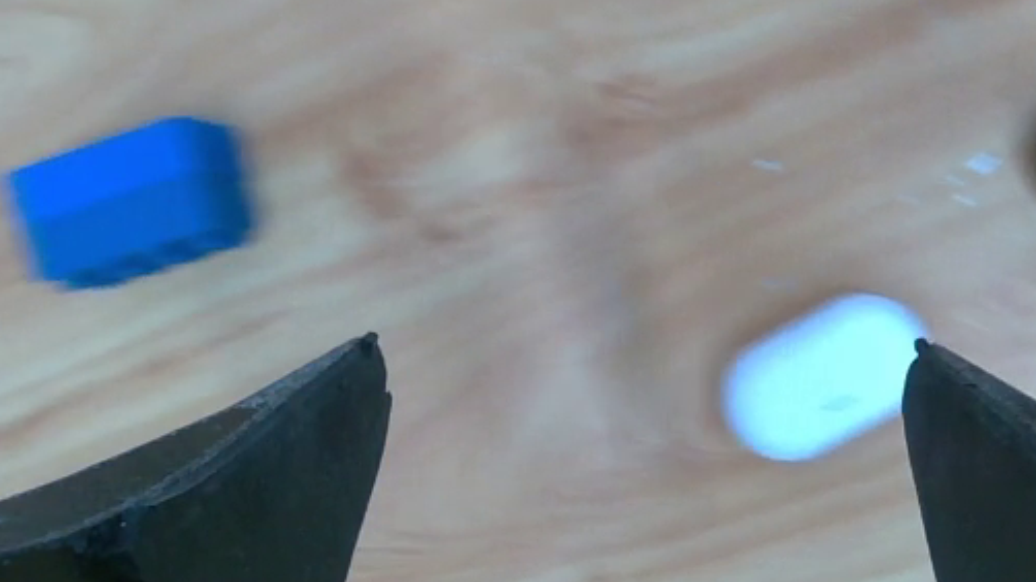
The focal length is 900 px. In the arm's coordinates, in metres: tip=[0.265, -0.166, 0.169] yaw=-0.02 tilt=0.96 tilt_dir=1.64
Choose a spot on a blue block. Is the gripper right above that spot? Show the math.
Blue block: at (131, 197)
Where the gripper would land: (697, 335)
Error right in the picture ~ -0.182 m
Error up in the picture ~ 0.042 m
Picture right, in the arm's axes = (cos(yaw), sin(yaw)) = (cos(-0.02), sin(-0.02)) = (1.000, -0.020)
Picture up, in the arm's axes = (-sin(yaw), cos(yaw)) = (0.020, 1.000)
Move = error right * picture right + error up * picture up = -0.182 * (1.000, -0.020) + 0.042 * (0.020, 1.000) = (-0.181, 0.046) m
Target = tip + move = (0.265, -0.166) + (-0.181, 0.046) = (0.084, -0.120) m
Distance to move = sqrt((-0.181)**2 + 0.046**2) = 0.187 m
Lined up (within 0.02 m)? 0.187 >= 0.02, so no
